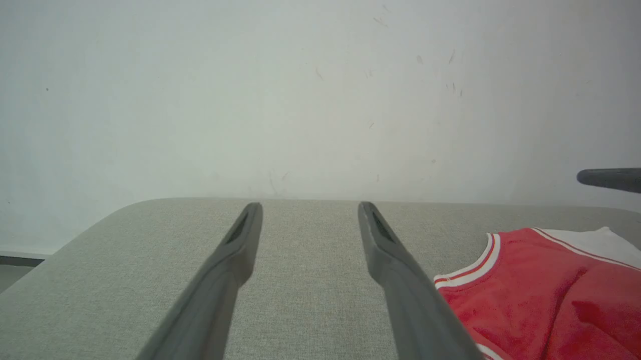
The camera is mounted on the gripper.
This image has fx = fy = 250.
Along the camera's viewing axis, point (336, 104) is 0.54 m out.
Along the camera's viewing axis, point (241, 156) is 0.61 m out.
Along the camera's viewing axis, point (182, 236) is 0.36 m out.
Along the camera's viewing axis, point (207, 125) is 0.58 m out.
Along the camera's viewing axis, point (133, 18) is 0.49 m out.
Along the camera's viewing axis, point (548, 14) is 0.45 m out.
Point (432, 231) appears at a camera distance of 0.37 m.
